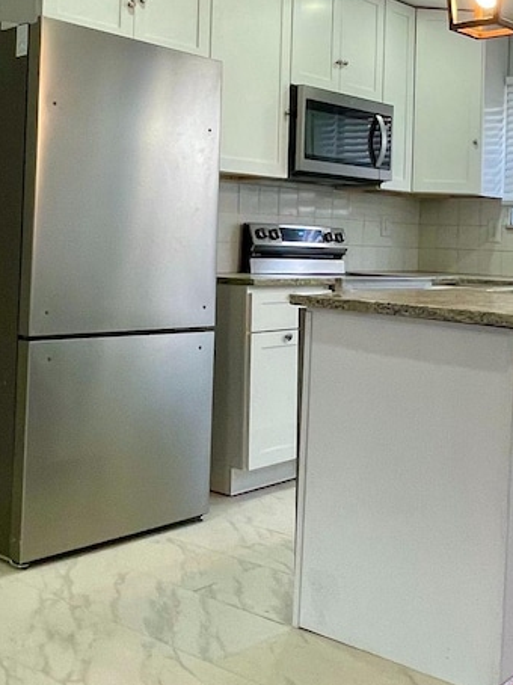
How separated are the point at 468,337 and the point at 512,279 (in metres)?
3.01

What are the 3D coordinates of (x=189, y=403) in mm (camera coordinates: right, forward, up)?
(-235, 3354, -212)

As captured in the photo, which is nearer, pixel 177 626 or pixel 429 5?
pixel 177 626

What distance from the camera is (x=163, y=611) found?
2631 mm

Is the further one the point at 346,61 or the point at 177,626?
the point at 346,61

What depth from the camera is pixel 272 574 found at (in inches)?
115

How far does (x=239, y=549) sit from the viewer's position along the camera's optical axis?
3.16 metres

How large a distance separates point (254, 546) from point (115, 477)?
520 mm

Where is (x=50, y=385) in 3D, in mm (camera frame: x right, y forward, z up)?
(-633, 2936, -125)

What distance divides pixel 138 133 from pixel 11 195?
461 millimetres

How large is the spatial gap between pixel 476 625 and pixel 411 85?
11.2 ft

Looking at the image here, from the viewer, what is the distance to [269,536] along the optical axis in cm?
331

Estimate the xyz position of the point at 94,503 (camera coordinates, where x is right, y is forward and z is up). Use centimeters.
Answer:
(-52, 311, -51)

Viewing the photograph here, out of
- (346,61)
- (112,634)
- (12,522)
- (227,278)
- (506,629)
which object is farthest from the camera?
(346,61)

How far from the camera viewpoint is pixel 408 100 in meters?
4.83

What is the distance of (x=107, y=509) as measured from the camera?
10.3 ft

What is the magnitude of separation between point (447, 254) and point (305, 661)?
3.52 m

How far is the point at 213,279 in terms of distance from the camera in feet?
11.1

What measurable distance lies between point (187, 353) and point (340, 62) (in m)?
1.89

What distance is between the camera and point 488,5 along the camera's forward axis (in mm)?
2041

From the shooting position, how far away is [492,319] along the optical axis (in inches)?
76.5

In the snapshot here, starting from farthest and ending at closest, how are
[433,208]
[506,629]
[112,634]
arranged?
[433,208]
[112,634]
[506,629]

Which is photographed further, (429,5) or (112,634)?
(429,5)
